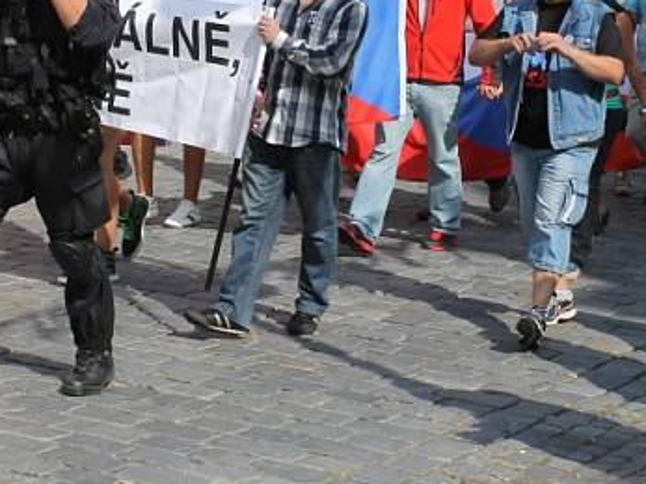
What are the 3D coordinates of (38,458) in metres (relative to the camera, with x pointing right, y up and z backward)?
(-0.93, -0.71, -6.64)

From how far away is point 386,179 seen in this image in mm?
11113

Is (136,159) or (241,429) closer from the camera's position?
(241,429)

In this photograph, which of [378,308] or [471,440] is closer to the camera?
[471,440]

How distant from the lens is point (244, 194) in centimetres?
870

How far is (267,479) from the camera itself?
665 cm

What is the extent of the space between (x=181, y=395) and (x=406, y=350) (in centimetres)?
143

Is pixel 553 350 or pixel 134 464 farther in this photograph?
pixel 553 350

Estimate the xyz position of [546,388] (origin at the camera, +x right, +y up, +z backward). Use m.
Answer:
(0.90, -0.59, -8.33)

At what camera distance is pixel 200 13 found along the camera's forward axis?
958 centimetres

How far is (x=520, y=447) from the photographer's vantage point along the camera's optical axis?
290 inches

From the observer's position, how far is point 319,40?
855 cm

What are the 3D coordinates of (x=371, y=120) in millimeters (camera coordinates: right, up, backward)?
(242, 611, -10197)

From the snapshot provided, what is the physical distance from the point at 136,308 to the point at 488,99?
2.62m

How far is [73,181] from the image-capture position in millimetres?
7297

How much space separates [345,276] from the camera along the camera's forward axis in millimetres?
10479

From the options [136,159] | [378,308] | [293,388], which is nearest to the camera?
[293,388]

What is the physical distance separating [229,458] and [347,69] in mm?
2271

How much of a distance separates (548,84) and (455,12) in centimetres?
267

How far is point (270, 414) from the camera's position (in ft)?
24.6

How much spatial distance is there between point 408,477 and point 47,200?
165 cm

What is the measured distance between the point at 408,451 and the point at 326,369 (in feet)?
3.92

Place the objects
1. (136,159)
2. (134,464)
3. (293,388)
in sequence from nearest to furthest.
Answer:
(134,464), (293,388), (136,159)
